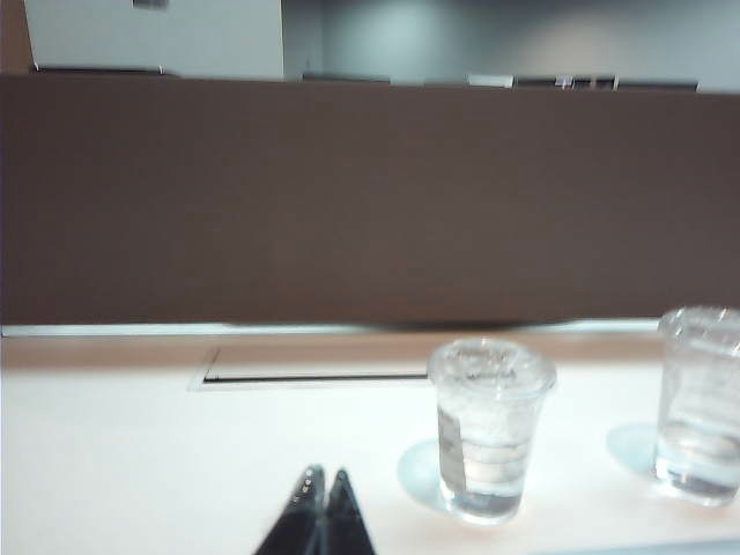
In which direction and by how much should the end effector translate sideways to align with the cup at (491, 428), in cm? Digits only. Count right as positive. 8.9
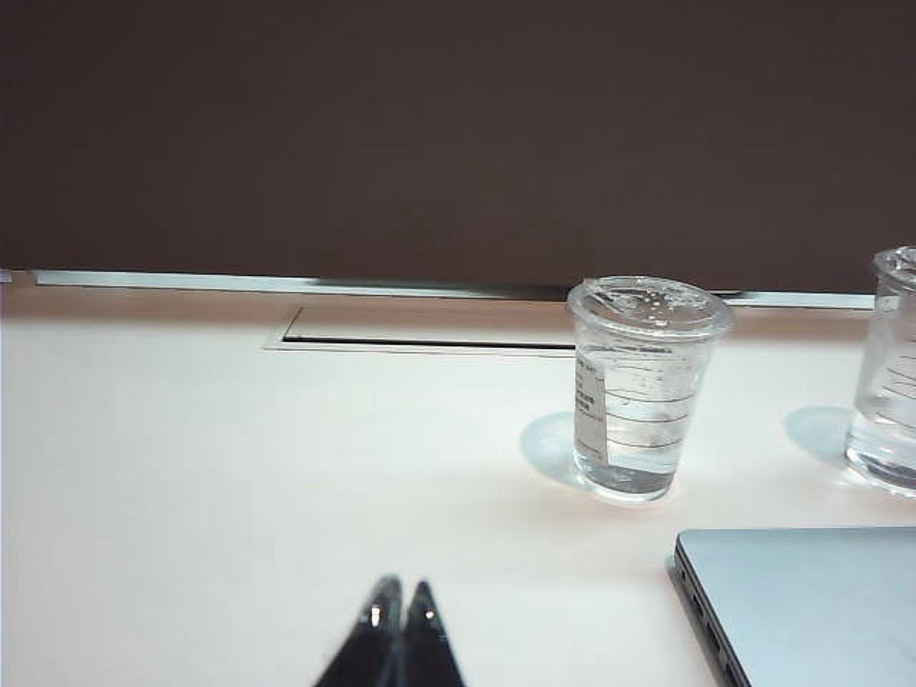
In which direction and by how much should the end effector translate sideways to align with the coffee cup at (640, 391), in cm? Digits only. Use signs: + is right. 10.5
